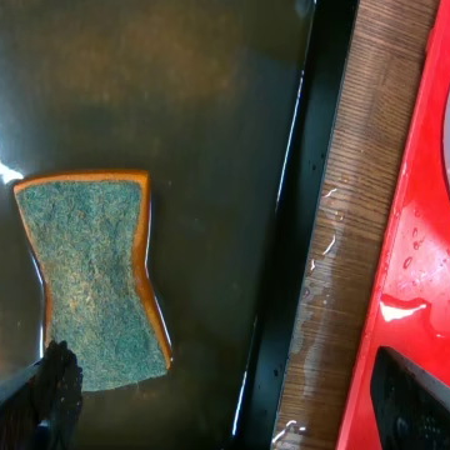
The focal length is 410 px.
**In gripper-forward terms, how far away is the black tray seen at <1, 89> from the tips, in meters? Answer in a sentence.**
In the gripper's forward direction, the gap from the tips to the black tray seen at <1, 89> measures 0.115 m.

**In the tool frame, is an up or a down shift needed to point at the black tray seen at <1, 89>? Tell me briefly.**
It's up in the gripper's frame.

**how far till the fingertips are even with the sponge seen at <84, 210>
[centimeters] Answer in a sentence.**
The forward offset of the sponge seen at <84, 210> from the gripper's fingertips along the gripper's axis is 8.2 cm.

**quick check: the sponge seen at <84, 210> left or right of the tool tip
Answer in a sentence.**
With the gripper as reference, the sponge seen at <84, 210> sits to the left.

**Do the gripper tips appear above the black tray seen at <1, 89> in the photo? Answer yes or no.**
No.

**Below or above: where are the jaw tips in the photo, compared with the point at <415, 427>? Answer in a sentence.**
The jaw tips appear above the point at <415, 427> in the photo.

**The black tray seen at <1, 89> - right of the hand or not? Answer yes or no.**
No.

